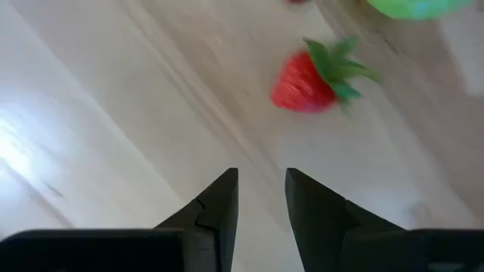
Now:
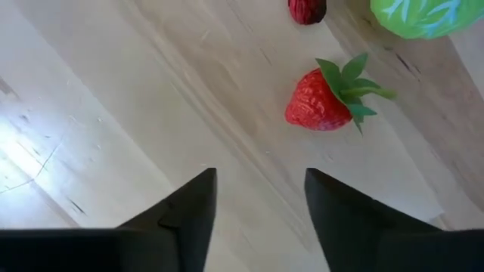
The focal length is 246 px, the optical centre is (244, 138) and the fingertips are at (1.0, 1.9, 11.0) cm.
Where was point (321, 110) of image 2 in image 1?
[307, 92]
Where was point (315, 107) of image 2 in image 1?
[301, 88]
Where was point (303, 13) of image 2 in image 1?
out of view
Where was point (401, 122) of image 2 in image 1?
[386, 106]
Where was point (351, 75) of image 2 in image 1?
[338, 56]
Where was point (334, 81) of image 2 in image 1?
[321, 62]
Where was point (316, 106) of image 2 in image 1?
[303, 87]
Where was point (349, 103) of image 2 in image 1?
[334, 84]
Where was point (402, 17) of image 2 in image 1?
out of view
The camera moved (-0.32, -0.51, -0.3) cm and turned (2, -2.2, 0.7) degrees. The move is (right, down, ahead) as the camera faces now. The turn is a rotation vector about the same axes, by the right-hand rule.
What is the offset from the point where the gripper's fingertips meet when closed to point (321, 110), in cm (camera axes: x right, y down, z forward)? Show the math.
In image 1: (307, 92)
Lens distortion: small, but the point shifts too little to triangulate reliably
Estimated depth ≈ 11.5 cm
Right of the camera = (x - centre x) · depth / focal length = (321 - 244) · 11.5 / 246 = 3.6 cm
Down from the camera = (y - centre y) · depth / focal length = (110 - 138) · 11.5 / 246 = -1.3 cm
Offset = (right, down, depth) - fingertips = (3.6, -1.3, 11.5) - (1.0, 1.9, 11.0) = (2.6, -3.2, 0.5) cm
Between the fingers? no
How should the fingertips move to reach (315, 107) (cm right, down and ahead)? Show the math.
In image 1: (301, 88)
Lens distortion: small
With the camera's turn undone = (301, 88) rotated by (-2, 2.2, -0.7) degrees = (310, 96)
Shift in y = 96 - 107 = -11 px
Pixels from centre = 96 - 138 = -42 px
Depth = (focal length · move down - pixels from centre · move ahead) / shift = (246 · (-0.51) - (-42) · (-0.3)) / (-11) = (-125.46 - 12.6) / (-11) = -138.06 / (-11) = 12.6 cm
Right of the camera = (x - centre x) · depth / focal length = (315 - 244) · 12.6 / 246 = 3.6 cm
Down from the camera = (y - centre y) · depth / focal length = (107 - 138) · 12.6 / 246 = -1.6 cm
Offset = (right, down, depth) - fingertips = (3.6, -1.6, 12.6) - (1.0, 1.9, 11.0) = (2.6, -3.5, 1.6) cm
Between the fingers? no
